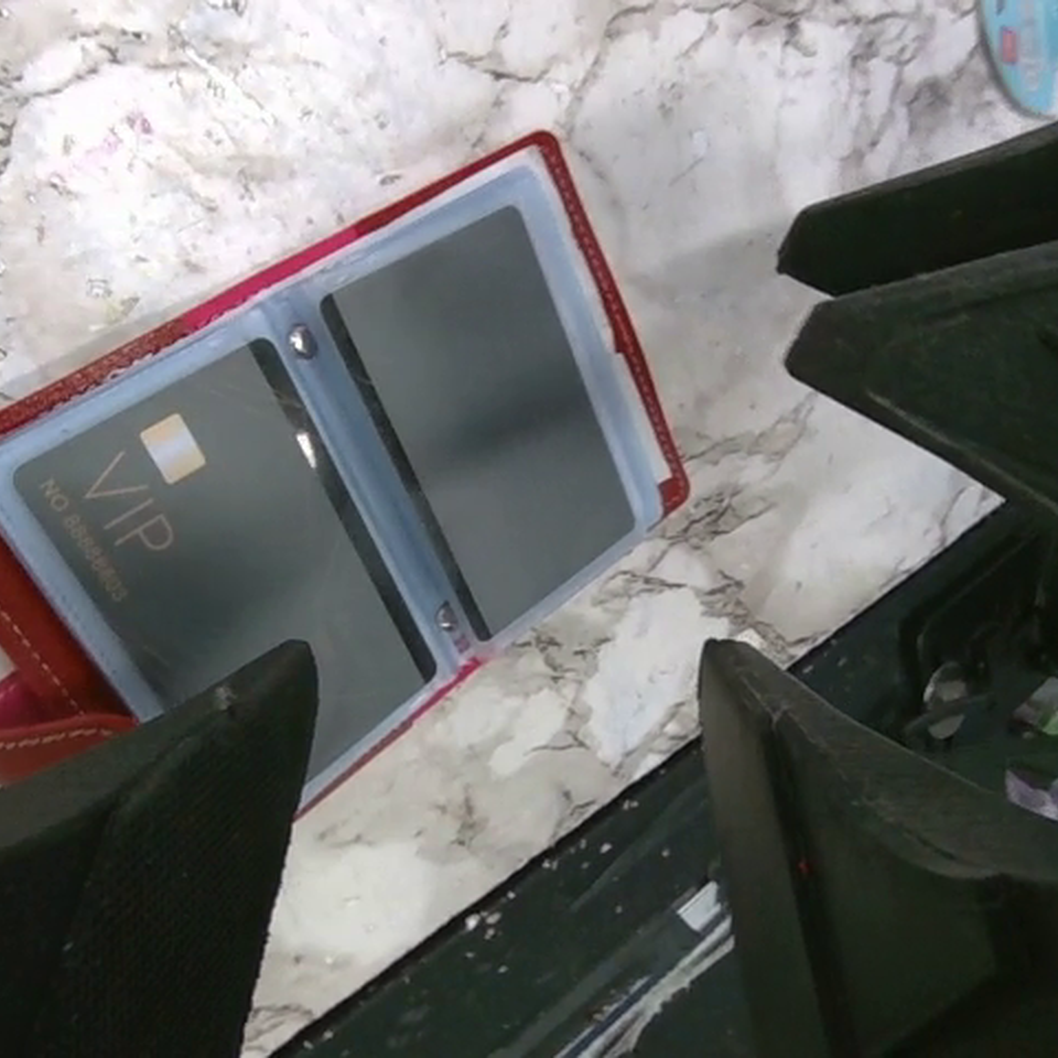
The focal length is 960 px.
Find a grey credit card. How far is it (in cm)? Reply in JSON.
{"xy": [190, 508], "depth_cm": 17.9}
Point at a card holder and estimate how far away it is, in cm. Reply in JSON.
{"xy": [353, 468], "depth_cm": 19.9}
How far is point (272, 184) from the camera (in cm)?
19.3
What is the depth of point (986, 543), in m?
0.376
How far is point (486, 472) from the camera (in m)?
0.216
